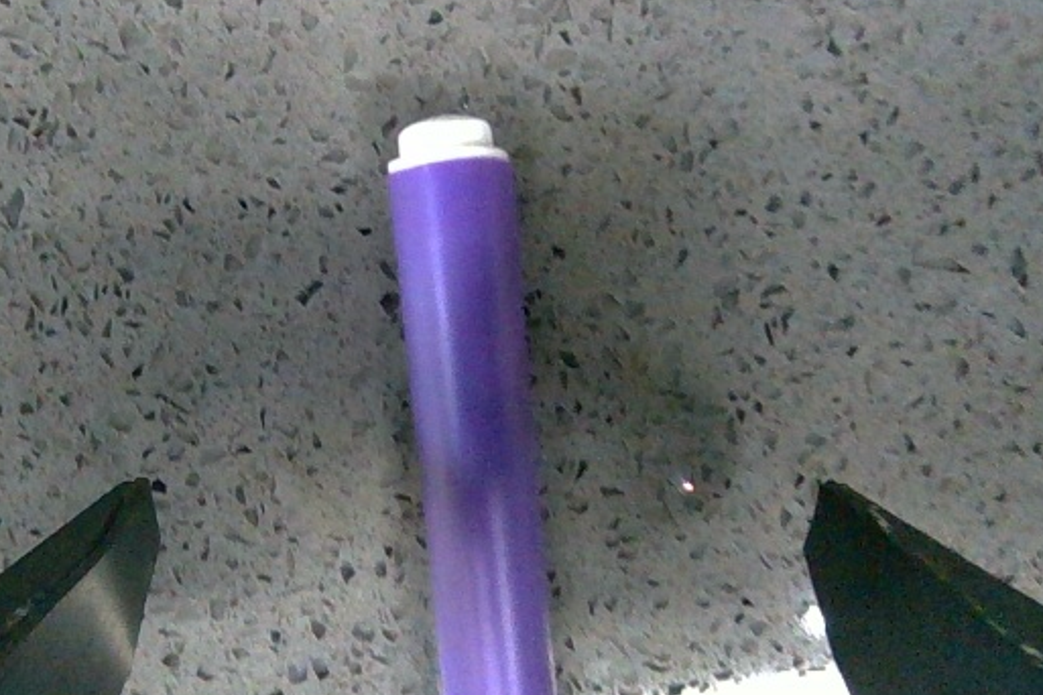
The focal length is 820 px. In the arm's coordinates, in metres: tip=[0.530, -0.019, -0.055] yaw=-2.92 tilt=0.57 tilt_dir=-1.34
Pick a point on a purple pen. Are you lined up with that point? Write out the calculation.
Purple pen: at (450, 179)
Going straight down, the gripper lands at: (472, 511)
Offset right in the picture ≈ -0.004 m
Offset up in the picture ≈ 0.041 m
Picture right, in the arm's axes = (cos(yaw), sin(yaw)) = (cos(-2.92), sin(-2.92)) = (-0.976, -0.220)
Picture up, in the arm's axes = (-sin(yaw), cos(yaw)) = (0.220, -0.976)
Move = offset right · picture right + offset up · picture up = -0.004 · (-0.976, -0.220) + 0.041 · (0.220, -0.976) = (0.013, -0.039) m
Target = tip + move = (0.530, -0.019) + (0.013, -0.039) = (0.543, -0.058) m
Length of the move = √(0.013² + (-0.039)²) = 0.041 m
Lined up (within 0.02 m)? 0.041 ≥ 0.02, so no
